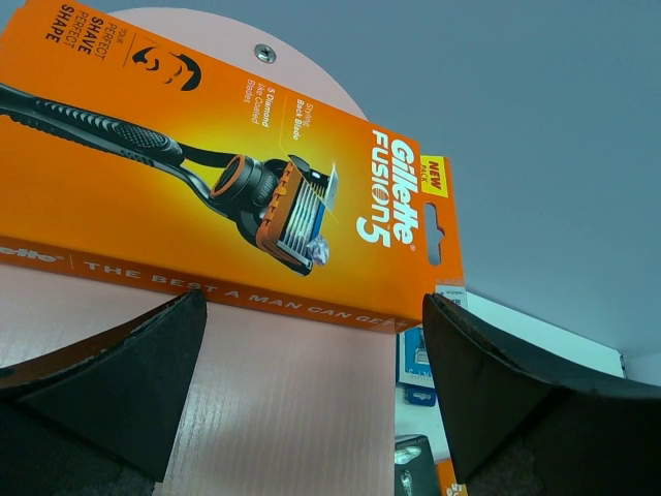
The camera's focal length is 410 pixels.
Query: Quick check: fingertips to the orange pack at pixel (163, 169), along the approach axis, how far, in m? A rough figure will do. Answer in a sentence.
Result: Only counting the approach direction, the orange pack at pixel (163, 169) is forward of the fingertip plane by 0.02 meters.
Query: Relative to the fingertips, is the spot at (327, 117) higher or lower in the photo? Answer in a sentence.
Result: The spot at (327, 117) is higher in the photo.
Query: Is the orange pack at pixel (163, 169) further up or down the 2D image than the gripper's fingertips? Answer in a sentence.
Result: The orange pack at pixel (163, 169) is further up in the 2D image.
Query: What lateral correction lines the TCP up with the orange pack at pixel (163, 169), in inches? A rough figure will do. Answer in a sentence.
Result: The arm's lateral step to align the jaws with the orange pack at pixel (163, 169) is 2 inches left.
